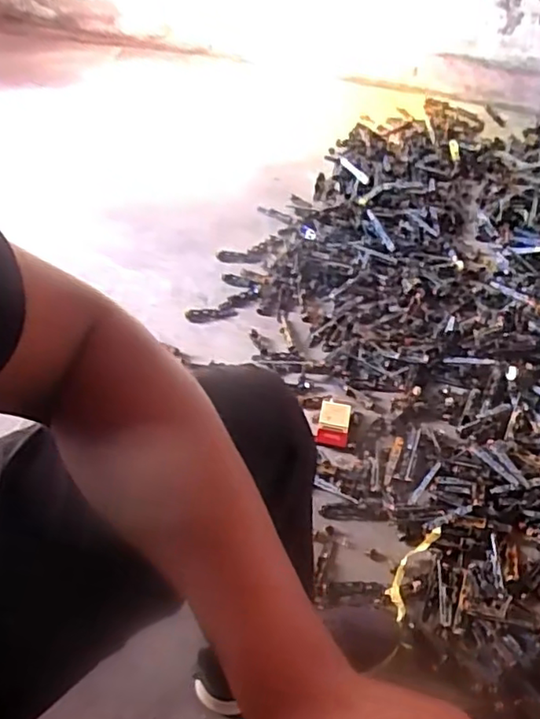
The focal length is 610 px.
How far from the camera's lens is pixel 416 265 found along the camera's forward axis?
1.446 metres

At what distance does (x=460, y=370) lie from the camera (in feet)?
3.965

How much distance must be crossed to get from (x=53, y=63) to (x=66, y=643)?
2.264 meters

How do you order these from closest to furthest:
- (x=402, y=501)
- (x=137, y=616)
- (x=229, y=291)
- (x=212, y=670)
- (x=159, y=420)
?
(x=159, y=420) → (x=137, y=616) → (x=212, y=670) → (x=402, y=501) → (x=229, y=291)

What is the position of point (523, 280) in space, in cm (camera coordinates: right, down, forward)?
(60.2, -18.4, 143.5)

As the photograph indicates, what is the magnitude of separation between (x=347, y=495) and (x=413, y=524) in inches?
4.90

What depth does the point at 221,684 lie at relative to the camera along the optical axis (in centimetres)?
71.0

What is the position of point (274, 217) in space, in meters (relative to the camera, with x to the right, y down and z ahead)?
(0.028, -0.335, 1.671)

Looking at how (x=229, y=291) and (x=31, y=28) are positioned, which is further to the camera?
(x=31, y=28)

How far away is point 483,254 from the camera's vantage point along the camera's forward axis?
5.033 feet

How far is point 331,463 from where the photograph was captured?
1.079m

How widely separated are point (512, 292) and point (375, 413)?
20.23 inches

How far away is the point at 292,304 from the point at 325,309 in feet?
0.233

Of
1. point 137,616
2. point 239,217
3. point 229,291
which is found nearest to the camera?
point 137,616

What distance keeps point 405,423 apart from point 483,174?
96.5cm

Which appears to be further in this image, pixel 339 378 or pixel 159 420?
pixel 339 378

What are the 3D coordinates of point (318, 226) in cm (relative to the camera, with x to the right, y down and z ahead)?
(13.1, -30.3, 158.5)

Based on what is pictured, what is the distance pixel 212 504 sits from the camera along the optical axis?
332mm

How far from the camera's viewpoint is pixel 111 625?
467mm

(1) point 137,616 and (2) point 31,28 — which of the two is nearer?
(1) point 137,616

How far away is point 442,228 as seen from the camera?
1599 millimetres

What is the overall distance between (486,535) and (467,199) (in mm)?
1074

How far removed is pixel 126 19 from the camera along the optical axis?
236.2cm
